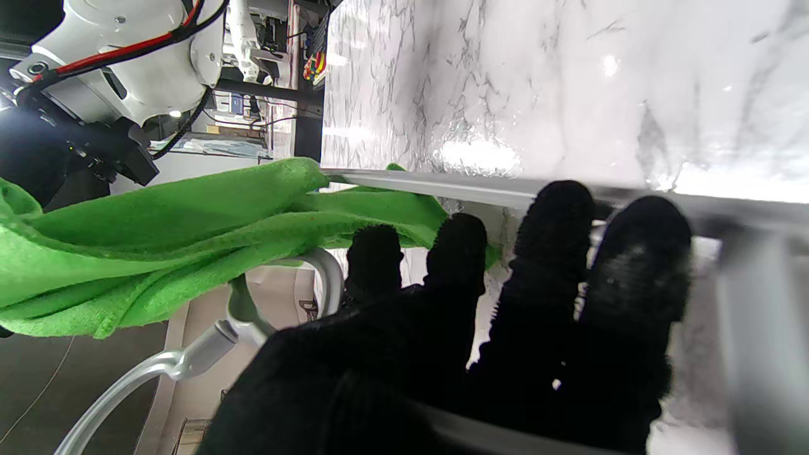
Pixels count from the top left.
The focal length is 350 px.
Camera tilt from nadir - 66 deg
